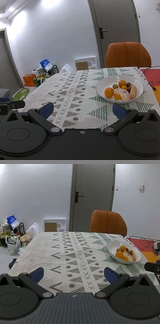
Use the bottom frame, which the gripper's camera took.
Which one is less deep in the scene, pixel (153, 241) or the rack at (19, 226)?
It's pixel (153, 241).
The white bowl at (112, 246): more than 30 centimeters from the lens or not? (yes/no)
Yes.
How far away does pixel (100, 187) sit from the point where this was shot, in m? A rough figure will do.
I'd say 1.61 meters.
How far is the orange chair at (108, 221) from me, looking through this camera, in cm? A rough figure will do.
The orange chair at (108, 221) sits about 99 centimeters away.
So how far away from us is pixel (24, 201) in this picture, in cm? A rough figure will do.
147 centimeters, roughly.
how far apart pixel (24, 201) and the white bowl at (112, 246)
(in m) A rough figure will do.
Around 1.86 meters.
